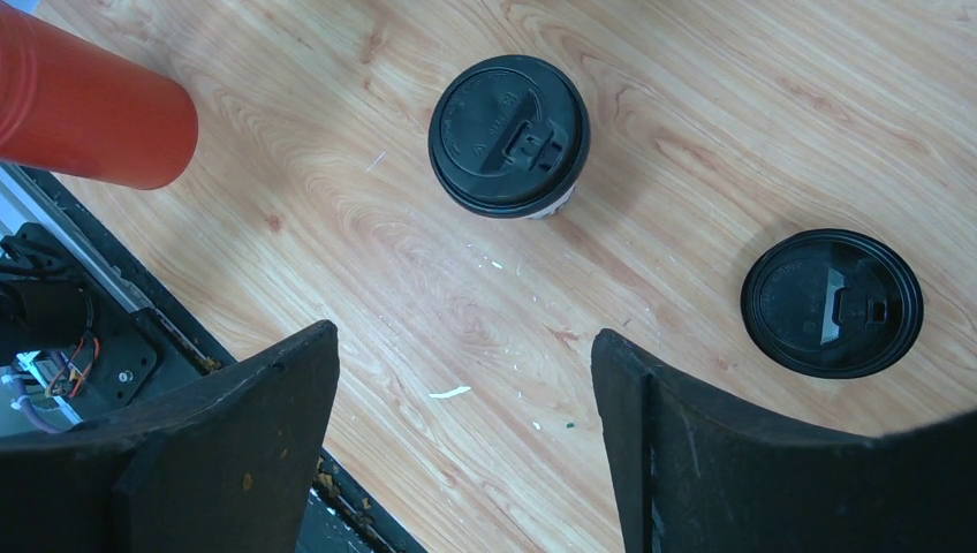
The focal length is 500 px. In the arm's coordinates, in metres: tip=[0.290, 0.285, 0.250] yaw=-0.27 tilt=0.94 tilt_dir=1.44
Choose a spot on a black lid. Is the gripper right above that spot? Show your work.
Black lid: at (832, 294)
Going straight down, the gripper lands at: (537, 311)
Error right in the picture: about 0.187 m
Error up in the picture: about 0.011 m
Picture right, in the arm's axes = (cos(yaw), sin(yaw)) = (cos(-0.27), sin(-0.27)) = (0.964, -0.267)
Picture up, in the arm's axes = (-sin(yaw), cos(yaw)) = (0.267, 0.964)
Move = error right * picture right + error up * picture up = 0.187 * (0.964, -0.267) + 0.011 * (0.267, 0.964) = (0.183, -0.039) m
Target = tip + move = (0.290, 0.285) + (0.183, -0.039) = (0.473, 0.246) m
Distance to move = sqrt(0.183^2 + (-0.039)^2) = 0.187 m
Lined up (within 0.02 m)? 0.187 >= 0.02, so no
